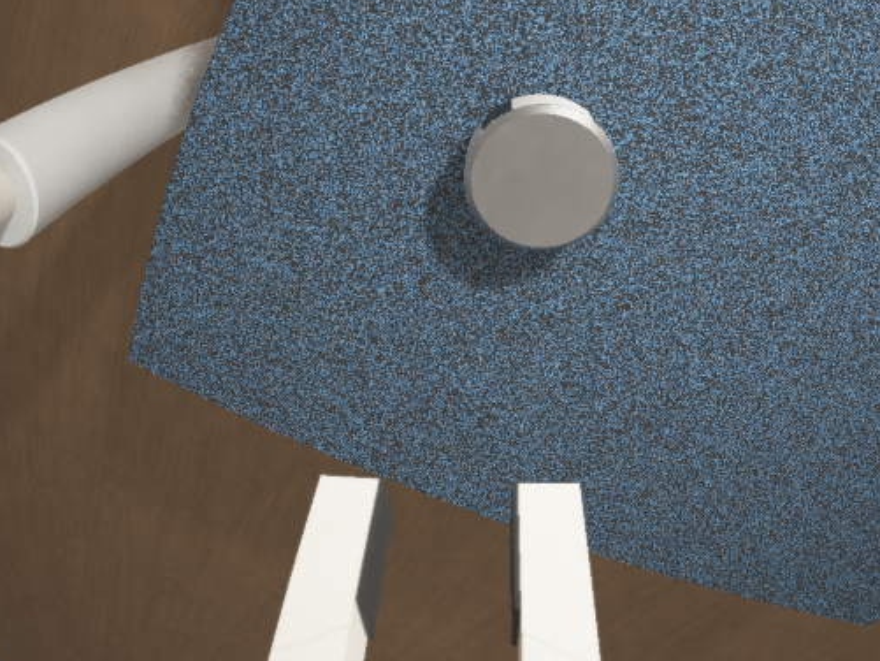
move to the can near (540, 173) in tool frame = Right: 0.032 metres; up: 0.007 metres; forward: 0.218 metres.
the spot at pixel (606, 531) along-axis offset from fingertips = 0.262 metres.
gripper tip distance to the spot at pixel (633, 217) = 0.272 metres.
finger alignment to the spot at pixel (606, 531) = Right: 0.108 metres; down: 0.339 metres.
